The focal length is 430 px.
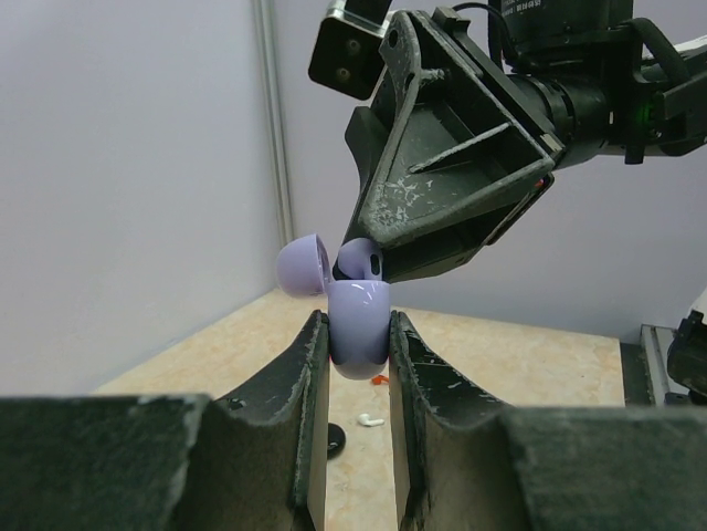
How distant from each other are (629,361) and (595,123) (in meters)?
0.56

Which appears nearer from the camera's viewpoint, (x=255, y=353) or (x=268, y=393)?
(x=268, y=393)

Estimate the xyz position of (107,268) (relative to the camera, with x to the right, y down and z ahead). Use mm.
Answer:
(-387, 3, 658)

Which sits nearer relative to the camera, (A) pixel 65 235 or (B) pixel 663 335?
(A) pixel 65 235

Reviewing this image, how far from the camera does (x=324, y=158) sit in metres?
0.92

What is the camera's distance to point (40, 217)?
1.864ft

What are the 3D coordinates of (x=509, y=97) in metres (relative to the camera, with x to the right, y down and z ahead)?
(0.063, -0.070, 0.179)

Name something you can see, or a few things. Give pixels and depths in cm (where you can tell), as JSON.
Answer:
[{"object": "white earbud", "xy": [368, 422], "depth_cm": 53.7}, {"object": "black disc", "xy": [335, 439]}, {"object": "lilac charging case", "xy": [359, 321], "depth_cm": 14.1}]

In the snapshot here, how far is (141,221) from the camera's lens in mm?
700

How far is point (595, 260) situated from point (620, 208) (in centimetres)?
9.5

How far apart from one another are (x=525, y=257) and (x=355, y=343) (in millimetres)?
718

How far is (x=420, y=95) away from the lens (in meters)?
0.18

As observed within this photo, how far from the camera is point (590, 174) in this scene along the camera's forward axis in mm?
701

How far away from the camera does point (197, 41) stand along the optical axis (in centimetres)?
74.8

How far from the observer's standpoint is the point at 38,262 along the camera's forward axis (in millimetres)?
572

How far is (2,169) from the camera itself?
0.53m

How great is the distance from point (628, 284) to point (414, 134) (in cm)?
71.1

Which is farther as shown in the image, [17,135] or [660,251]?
[660,251]
